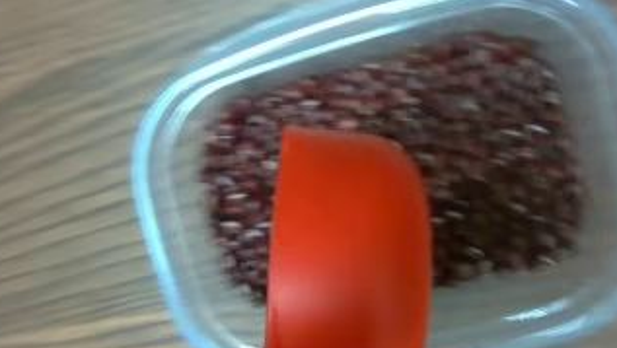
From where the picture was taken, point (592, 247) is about 8 in away.
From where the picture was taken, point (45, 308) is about 12 in away.
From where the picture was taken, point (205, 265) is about 9 in away.
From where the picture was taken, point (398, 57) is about 9 in away.
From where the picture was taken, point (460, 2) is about 8 in away.
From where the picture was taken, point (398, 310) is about 4 in away.
